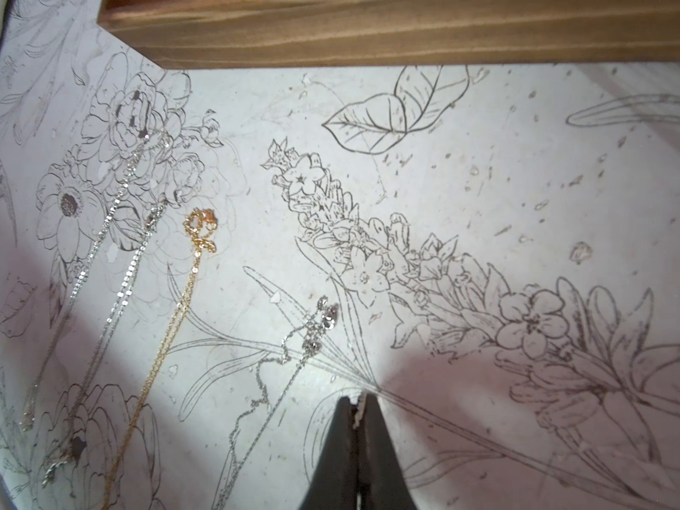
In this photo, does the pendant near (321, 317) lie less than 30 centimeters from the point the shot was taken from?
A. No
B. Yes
B
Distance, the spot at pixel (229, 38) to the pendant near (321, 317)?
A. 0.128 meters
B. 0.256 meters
A
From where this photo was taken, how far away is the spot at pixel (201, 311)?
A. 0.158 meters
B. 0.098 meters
A
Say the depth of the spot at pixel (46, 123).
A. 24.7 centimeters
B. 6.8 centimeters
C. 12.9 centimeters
A
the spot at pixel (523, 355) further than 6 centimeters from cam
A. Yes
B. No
A
